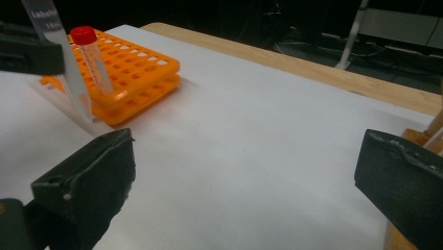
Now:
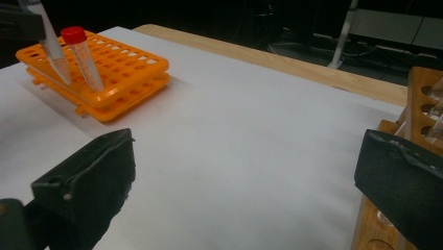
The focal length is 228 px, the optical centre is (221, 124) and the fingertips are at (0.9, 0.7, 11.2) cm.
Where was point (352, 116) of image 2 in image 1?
[372, 123]
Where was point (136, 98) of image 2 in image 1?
[146, 101]
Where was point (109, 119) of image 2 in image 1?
[118, 122]
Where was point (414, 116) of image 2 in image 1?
out of view
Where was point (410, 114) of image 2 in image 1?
out of view
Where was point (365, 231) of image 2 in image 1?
out of view
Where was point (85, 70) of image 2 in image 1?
[94, 71]
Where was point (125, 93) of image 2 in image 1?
[135, 95]
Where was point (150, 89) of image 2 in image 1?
[161, 91]
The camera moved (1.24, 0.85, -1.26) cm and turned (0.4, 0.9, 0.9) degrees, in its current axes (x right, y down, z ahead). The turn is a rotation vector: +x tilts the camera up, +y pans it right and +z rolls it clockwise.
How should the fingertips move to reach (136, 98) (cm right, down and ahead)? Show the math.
In image 1: (146, 101)
Lens distortion: small
Without the rotation = (146, 101) rotated by (-0.4, -0.9, -0.9) degrees = (142, 104)
Shift in x = 142 - 136 = 6 px, too small to triangulate
Estimated depth: about 31.3 cm
Right of the camera = (x - centre x) * depth / focal length = (136 - 221) * 31.3 / 228 = -11.7 cm
Down from the camera = (y - centre y) * depth / focal length = (98 - 124) * 31.3 / 228 = -3.6 cm
From the fingertips = (right, down, depth) - fingertips = (-11.7, -3.6, 31.3) - (0.9, 0.7, 11.2) = (-12.6, -4.3, 20.1) cm
Would the fingertips close on that exact spot? no
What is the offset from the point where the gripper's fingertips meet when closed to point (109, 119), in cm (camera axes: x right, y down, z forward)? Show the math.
In image 1: (118, 122)
Lens distortion: small
Without the rotation = (118, 122) rotated by (-0.4, -0.9, -0.9) degrees = (114, 125)
Shift in y = 125 - 119 = 6 px, too small to triangulate
Estimated depth: about 28.9 cm
Right of the camera = (x - centre x) * depth / focal length = (109 - 221) * 28.9 / 228 = -14.2 cm
Down from the camera = (y - centre y) * depth / focal length = (119 - 124) * 28.9 / 228 = -0.6 cm
From the fingertips = (right, down, depth) - fingertips = (-14.2, -0.6, 28.9) - (0.9, 0.7, 11.2) = (-15.1, -1.3, 17.7) cm
Would the fingertips close on that exact spot? no
